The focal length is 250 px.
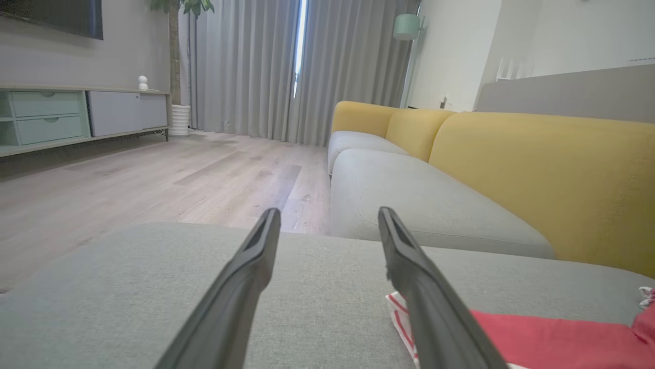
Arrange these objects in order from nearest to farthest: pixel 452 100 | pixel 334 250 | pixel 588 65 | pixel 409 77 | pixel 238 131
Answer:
pixel 334 250, pixel 588 65, pixel 452 100, pixel 409 77, pixel 238 131

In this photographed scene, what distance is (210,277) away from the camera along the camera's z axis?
0.968ft

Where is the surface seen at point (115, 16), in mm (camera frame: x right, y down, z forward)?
(-1848, -1566, 2074)

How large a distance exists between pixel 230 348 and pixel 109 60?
302.5 centimetres

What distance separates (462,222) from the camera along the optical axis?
64.6 cm

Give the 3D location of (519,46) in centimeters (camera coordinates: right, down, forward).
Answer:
(126.7, -98.1, 158.4)

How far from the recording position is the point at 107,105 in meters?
1.765

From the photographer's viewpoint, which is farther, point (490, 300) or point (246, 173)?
point (246, 173)

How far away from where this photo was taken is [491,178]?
99.5 cm

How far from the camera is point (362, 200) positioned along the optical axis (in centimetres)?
73.2

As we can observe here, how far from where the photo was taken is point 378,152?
1430mm

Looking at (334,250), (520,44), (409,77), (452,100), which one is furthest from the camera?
(409,77)

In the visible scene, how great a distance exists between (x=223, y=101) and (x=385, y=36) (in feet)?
7.659

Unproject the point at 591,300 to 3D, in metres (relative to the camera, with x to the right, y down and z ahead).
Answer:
(0.382, 0.151, 0.339)

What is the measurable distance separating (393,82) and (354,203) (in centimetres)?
321.2

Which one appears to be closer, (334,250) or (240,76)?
(334,250)

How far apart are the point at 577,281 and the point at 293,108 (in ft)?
11.527

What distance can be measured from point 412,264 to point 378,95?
3.731 metres

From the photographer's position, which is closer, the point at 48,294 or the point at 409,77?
the point at 48,294

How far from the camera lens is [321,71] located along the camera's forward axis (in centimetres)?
335.8

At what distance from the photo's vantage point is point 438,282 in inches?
2.70

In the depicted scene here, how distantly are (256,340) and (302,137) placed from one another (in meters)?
3.556

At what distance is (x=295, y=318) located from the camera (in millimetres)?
251
